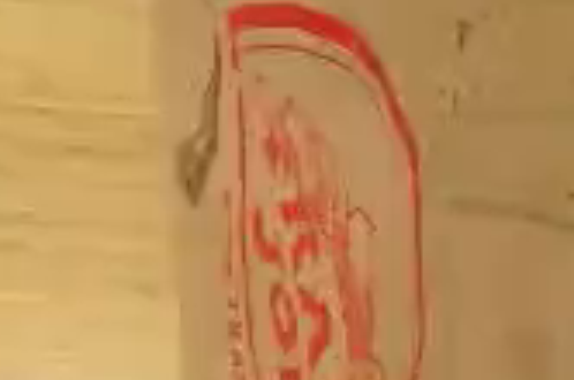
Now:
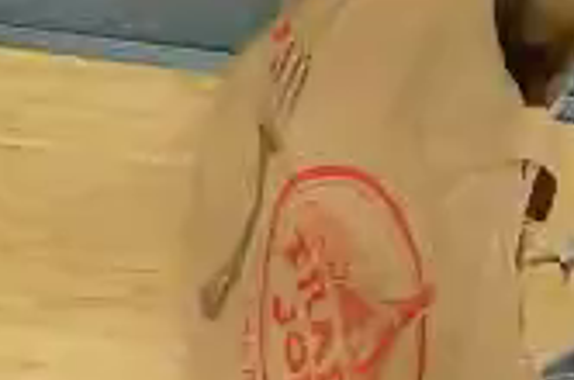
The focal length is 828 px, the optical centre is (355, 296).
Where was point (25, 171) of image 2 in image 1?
[9, 15]
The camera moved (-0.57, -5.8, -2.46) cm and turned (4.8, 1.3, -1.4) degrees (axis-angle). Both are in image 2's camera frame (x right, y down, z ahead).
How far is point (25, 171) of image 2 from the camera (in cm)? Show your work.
Match in image 1: (9, 15)
Lens distortion: small
With the camera's turn undone = (9, 15) rotated by (-4.8, -1.3, 1.4) degrees = (2, 80)
Parallax in y = 80 - 171 = -91 px
Pixels from centre = 80 - 296 = -216 px
Depth = (focal length · move down - pixels from centre · move ahead) / parallax = (828 · (-5.8) - (-216) · (-2.46)) / (-91) = (-4802.4 - 531.36) / (-91) = -5333.76 / (-91) = 58.6 cm
